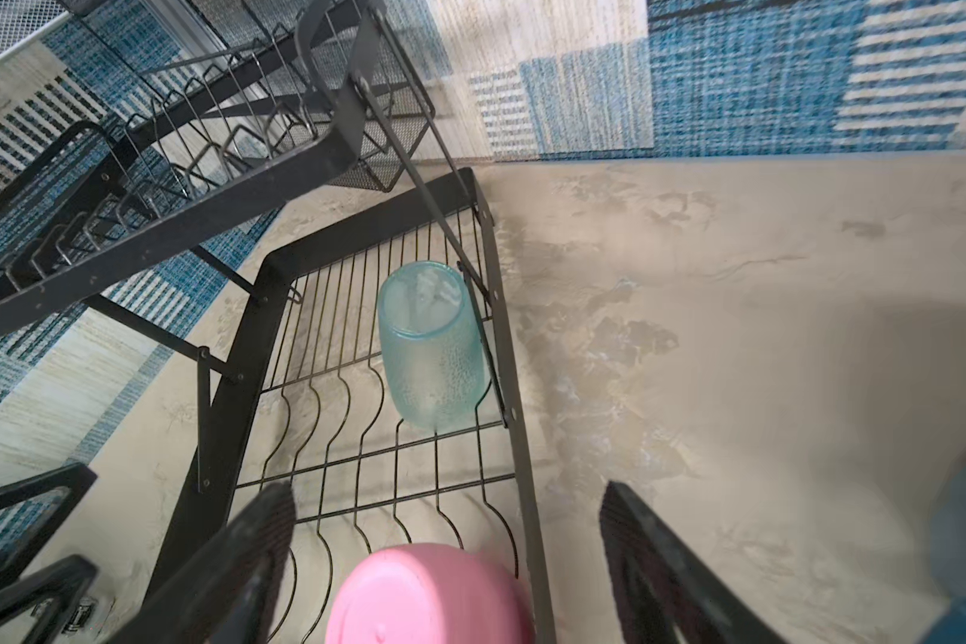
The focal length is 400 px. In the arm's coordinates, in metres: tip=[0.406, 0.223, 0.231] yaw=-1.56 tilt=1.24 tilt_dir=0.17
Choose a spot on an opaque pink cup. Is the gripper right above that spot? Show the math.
Opaque pink cup: pixel (423, 592)
Spot straight below the gripper: (599, 614)
Gap right in the image ≈ -0.054 m
Gap up in the image ≈ -0.002 m
Image right, in the arm's axes = (cos(yaw), sin(yaw)) = (cos(-1.56), sin(-1.56)) = (0.011, -1.000)
Image up, in the arm's axes = (-sin(yaw), cos(yaw)) = (1.000, 0.011)
Move = gap right × image right + gap up × image up = -0.054 × (0.011, -1.000) + (-0.002) × (1.000, 0.011) = (-0.003, 0.054) m
Target = tip + move = (0.406, 0.223) + (-0.003, 0.054) = (0.403, 0.277) m
Distance to move = √((-0.003)² + 0.054²) = 0.054 m
Lined up (within 0.02 m)? 0.054 ≥ 0.02, so no
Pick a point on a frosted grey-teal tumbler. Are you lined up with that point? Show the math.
Frosted grey-teal tumbler: pixel (426, 323)
Spot straight below the gripper: (599, 614)
Gap right in the image ≈ -0.061 m
Gap up in the image ≈ 0.134 m
Image right, in the arm's axes = (cos(yaw), sin(yaw)) = (cos(-1.56), sin(-1.56)) = (0.011, -1.000)
Image up, in the arm's axes = (-sin(yaw), cos(yaw)) = (1.000, 0.011)
Move = gap right × image right + gap up × image up = -0.061 × (0.011, -1.000) + 0.134 × (1.000, 0.011) = (0.133, 0.062) m
Target = tip + move = (0.406, 0.223) + (0.133, 0.062) = (0.539, 0.285) m
Distance to move = √(0.133² + 0.062²) = 0.147 m
Lined up (within 0.02 m)? 0.147 ≥ 0.02, so no
